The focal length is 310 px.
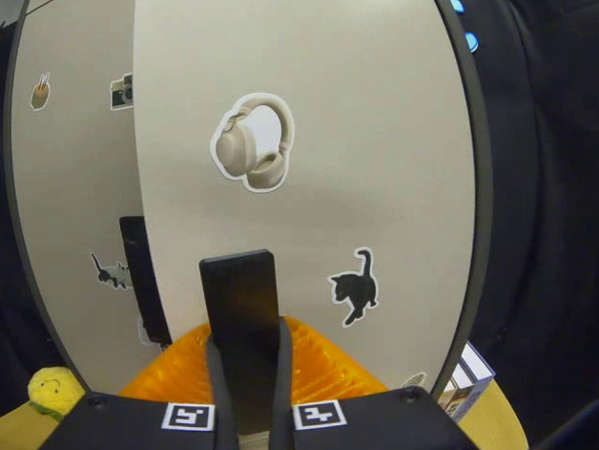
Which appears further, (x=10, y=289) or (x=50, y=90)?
(x=10, y=289)

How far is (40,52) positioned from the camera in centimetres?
20.0

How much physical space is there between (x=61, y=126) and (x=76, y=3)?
0.584 feet

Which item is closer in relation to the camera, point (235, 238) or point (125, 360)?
point (235, 238)

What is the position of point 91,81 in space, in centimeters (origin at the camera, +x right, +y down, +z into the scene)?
(-19.8, -15.3, 21.2)

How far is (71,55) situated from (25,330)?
1043mm

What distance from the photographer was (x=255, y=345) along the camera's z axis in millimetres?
138

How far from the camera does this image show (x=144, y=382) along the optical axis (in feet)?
0.29

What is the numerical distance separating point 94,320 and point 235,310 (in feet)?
0.90

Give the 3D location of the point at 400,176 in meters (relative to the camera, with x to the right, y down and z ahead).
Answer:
(0.070, -0.035, 0.198)

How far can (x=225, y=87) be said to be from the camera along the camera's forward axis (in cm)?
14.5

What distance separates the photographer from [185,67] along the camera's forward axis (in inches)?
5.26

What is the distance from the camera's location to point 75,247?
0.26 metres

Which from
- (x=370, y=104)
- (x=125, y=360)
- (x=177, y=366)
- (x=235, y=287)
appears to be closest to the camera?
(x=177, y=366)

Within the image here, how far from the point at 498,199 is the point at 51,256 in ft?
3.27

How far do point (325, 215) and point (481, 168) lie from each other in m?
0.15

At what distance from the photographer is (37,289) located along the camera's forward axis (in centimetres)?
28.8

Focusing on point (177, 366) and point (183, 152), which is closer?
point (177, 366)

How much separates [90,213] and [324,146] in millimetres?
236

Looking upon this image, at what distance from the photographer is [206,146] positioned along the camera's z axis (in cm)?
14.7

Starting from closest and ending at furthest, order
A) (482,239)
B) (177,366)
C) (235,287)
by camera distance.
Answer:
(177,366) → (235,287) → (482,239)

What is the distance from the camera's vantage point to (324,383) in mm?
96

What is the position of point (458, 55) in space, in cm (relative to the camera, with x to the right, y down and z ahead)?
(14.6, -15.3, 19.8)
